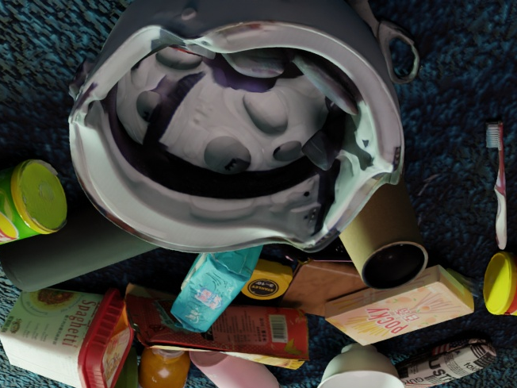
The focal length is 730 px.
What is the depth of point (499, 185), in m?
0.73
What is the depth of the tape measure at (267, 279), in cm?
83.6
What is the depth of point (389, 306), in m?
0.84
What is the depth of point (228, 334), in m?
0.81
